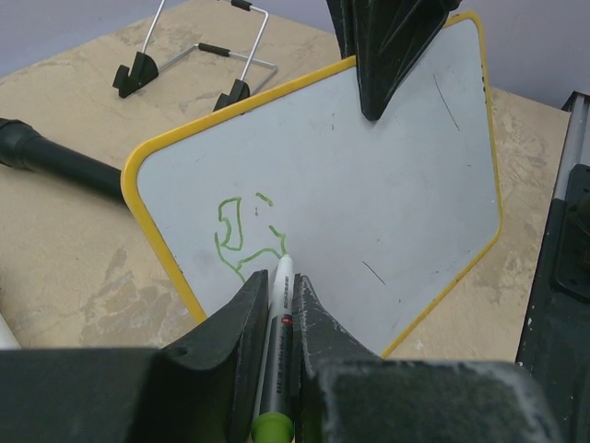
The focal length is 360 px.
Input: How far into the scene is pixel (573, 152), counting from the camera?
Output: ~46.2 cm
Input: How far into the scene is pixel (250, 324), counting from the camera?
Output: ~9.1 cm
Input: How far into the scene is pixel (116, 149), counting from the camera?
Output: ~41.2 cm
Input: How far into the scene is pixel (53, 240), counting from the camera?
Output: ~32.8 cm
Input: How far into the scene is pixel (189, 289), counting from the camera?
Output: ~17.4 cm
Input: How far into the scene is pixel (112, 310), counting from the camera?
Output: ~28.9 cm
